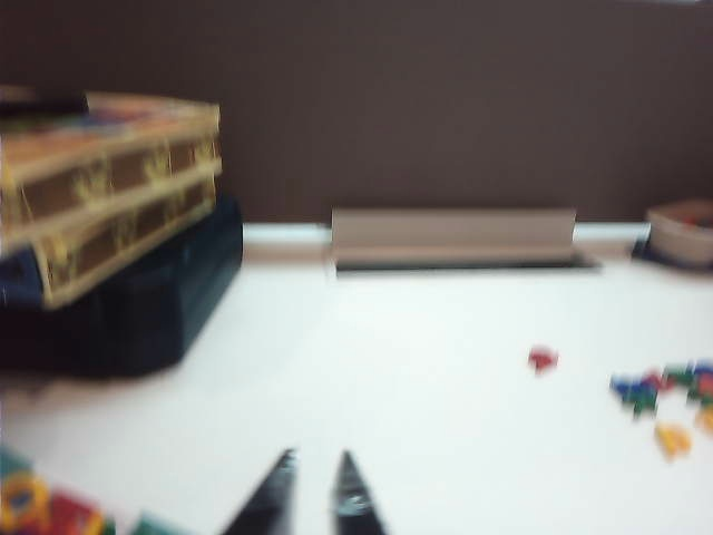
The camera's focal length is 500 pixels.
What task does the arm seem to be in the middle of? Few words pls Probably picking up small colorful pieces
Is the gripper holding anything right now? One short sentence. No, there's nothing between the gripper tips.
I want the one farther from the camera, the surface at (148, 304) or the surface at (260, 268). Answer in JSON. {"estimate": "surface at (260, 268)"}
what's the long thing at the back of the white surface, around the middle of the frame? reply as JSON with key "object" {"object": "long tan box-like item"}
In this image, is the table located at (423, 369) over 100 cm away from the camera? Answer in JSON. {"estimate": false}
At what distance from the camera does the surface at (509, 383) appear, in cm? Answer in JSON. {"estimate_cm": 44.8}
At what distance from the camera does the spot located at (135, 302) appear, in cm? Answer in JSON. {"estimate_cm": 40.4}
